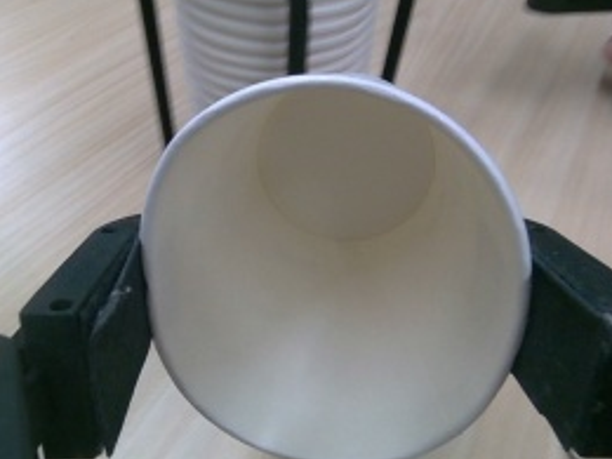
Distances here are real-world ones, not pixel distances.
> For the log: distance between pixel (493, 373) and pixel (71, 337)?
roughly 65 mm
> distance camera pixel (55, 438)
roughly 70 mm
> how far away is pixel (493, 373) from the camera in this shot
roughly 86 mm
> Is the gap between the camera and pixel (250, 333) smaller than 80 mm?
no
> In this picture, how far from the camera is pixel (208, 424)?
roughly 172 mm
